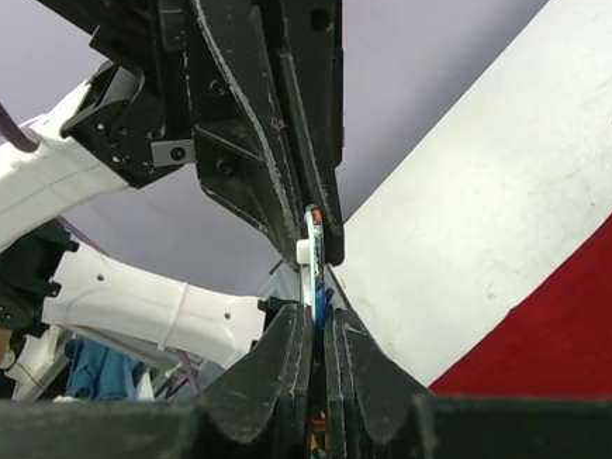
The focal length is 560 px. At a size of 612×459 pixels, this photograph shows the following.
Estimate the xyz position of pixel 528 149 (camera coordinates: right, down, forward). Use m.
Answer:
(0.249, -0.089, 0.609)

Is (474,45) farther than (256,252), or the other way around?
(256,252)

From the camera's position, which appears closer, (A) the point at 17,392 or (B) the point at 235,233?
(B) the point at 235,233

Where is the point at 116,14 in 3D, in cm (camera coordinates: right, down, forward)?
(-9.3, -10.5, 27.2)

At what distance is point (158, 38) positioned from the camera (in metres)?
0.20

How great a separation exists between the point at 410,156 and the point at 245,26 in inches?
24.41

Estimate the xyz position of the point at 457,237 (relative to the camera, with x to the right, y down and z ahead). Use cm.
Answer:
(17.3, 0.9, 62.4)

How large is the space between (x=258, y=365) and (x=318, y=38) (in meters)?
0.12

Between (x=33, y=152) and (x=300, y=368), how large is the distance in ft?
1.02

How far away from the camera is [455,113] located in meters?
0.74

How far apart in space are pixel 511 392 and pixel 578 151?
0.841ft

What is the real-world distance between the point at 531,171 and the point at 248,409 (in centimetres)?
57.5

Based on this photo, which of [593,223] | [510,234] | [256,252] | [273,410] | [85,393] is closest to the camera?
[273,410]

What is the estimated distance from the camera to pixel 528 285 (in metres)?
0.52

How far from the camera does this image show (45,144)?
1.130 feet

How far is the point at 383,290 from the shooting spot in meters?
0.67

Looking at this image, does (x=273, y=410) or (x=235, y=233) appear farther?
(x=235, y=233)

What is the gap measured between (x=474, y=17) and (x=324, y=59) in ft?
2.14

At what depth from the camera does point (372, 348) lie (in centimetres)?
11.1

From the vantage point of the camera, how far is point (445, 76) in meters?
0.78

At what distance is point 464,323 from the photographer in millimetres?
554

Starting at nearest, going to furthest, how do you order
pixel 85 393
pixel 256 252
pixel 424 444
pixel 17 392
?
pixel 424 444, pixel 256 252, pixel 85 393, pixel 17 392

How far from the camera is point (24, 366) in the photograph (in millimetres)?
1359
